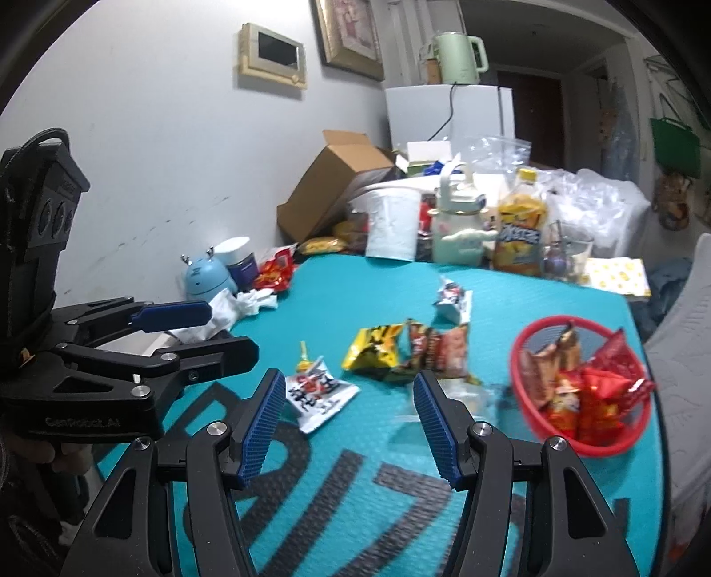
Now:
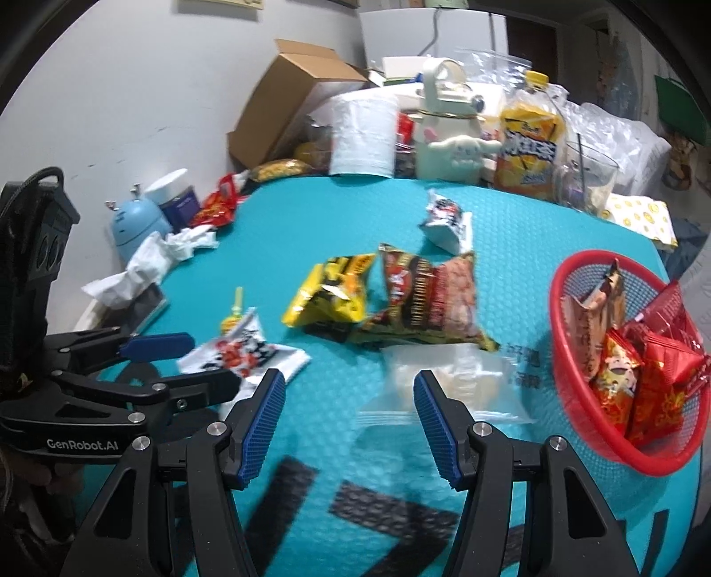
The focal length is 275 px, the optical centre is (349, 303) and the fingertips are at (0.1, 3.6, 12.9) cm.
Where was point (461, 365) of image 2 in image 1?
[453, 390]
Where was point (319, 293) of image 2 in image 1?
[367, 349]
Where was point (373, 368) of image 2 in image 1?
[401, 396]
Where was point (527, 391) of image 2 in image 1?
[501, 411]
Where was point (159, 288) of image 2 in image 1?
[229, 333]
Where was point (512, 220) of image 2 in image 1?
[502, 295]
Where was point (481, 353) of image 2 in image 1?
[467, 385]
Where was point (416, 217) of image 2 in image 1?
[430, 296]
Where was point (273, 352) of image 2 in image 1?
[337, 385]
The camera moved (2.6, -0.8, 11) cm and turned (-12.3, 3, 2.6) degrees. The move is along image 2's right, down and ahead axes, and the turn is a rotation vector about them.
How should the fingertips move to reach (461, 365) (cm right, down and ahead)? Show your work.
In image 1: (453, 390)
Lens distortion: too large to triangulate
Depth ≈ 12.9 cm
Right of the camera ≈ 5.7 cm
Down from the camera ≈ 3.2 cm
Offset = (right, down, depth) - fingertips = (5.7, 3.2, 12.9) - (0.1, 3.6, 12.9) = (5.6, -0.4, 0.0) cm
Between the fingers? no
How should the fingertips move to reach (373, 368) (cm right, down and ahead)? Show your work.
In image 1: (401, 396)
Lens distortion: too large to triangulate
Depth ≈ 18.1 cm
Right of the camera = (x - centre x) · depth / focal length = (373 - 349) · 18.1 / 275 = 1.6 cm
Down from the camera = (y - centre y) · depth / focal length = (368 - 303) · 18.1 / 275 = 4.3 cm
Offset = (right, down, depth) - fingertips = (1.6, 4.3, 18.1) - (0.1, 3.6, 12.9) = (1.5, 0.7, 5.2) cm
Between the fingers? no
